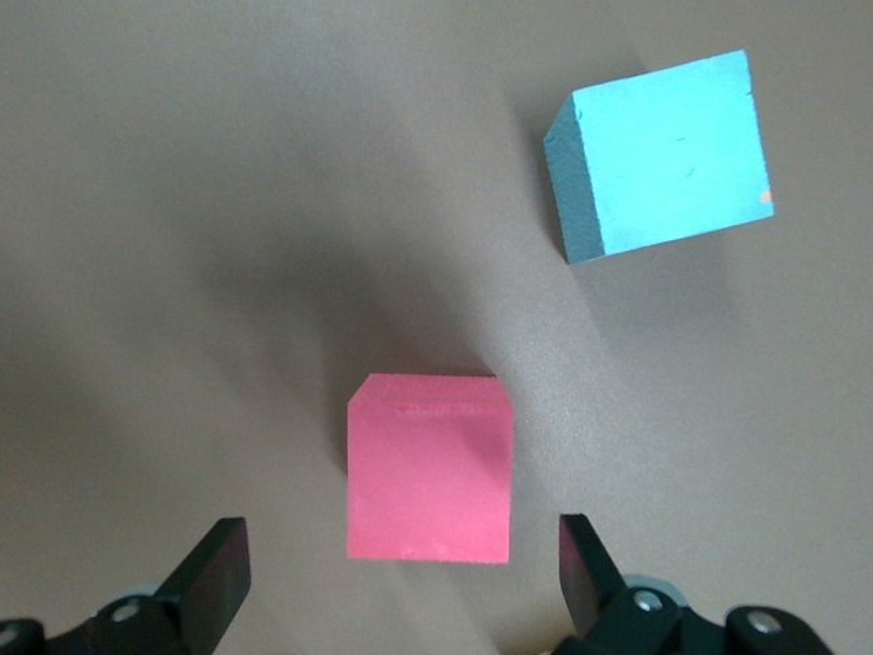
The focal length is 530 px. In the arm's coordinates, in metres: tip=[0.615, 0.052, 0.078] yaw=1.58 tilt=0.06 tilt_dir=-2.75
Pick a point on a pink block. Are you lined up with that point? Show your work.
Pink block: at (428, 435)
Where the gripper would land: (410, 491)
Offset right in the picture: about 0.007 m
Offset up in the picture: about 0.020 m
Picture right, in the arm's axes = (cos(yaw), sin(yaw)) = (cos(1.58), sin(1.58)) = (-0.009, 1.000)
Picture up, in the arm's axes = (-sin(yaw), cos(yaw)) = (-1.000, -0.009)
Move = offset right * picture right + offset up * picture up = 0.007 * (-0.009, 1.000) + 0.020 * (-1.000, -0.009) = (-0.020, 0.007) m
Target = tip + move = (0.615, 0.052) + (-0.020, 0.007) = (0.595, 0.059) m
Length of the move = sqrt((-0.020)^2 + 0.007^2) = 0.021 m
Lined up (within 0.02 m)? 0.021 >= 0.02, so no
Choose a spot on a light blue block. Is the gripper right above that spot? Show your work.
Light blue block: at (656, 153)
Where the gripper would land: (410, 491)
Offset right in the picture: about 0.087 m
Offset up in the picture: about 0.118 m
Picture right, in the arm's axes = (cos(yaw), sin(yaw)) = (cos(1.58), sin(1.58)) = (-0.009, 1.000)
Picture up, in the arm's axes = (-sin(yaw), cos(yaw)) = (-1.000, -0.009)
Move = offset right * picture right + offset up * picture up = 0.087 * (-0.009, 1.000) + 0.118 * (-1.000, -0.009) = (-0.119, 0.086) m
Target = tip + move = (0.615, 0.052) + (-0.119, 0.086) = (0.496, 0.138) m
Length of the move = sqrt((-0.119)^2 + 0.086^2) = 0.147 m
Lined up (within 0.02 m)? 0.147 >= 0.02, so no
